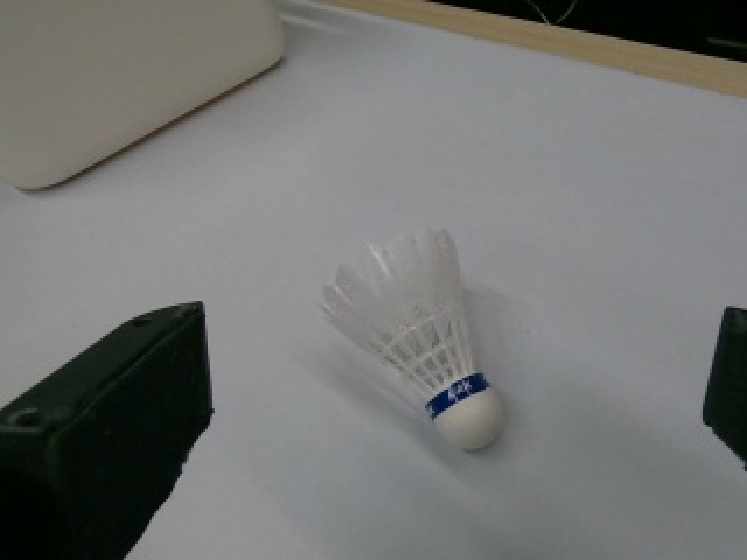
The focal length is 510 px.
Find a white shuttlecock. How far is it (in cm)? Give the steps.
Location: (419, 325)
Edge pixels: (380, 247), (435, 430)
Apparent size = √((435 − 380)² + (430 − 247)²) = 191 px
Real size ≈ 7.1 cm
Depth = focal length × real size ÷ apparent size = 510 × 7.1 ÷ 191 = 19.0 cm
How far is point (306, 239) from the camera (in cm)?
28.0
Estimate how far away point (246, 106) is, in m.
0.39
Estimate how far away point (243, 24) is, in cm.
38.6
